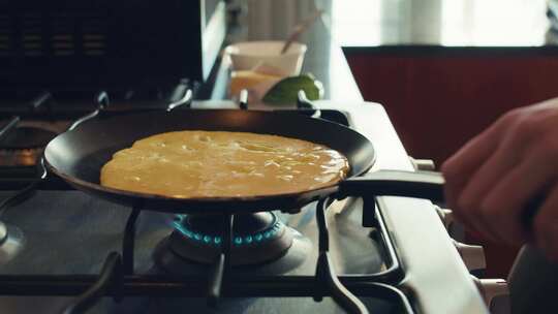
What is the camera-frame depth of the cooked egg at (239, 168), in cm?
76.8
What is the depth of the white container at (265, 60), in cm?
133.9
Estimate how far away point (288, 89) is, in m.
1.147
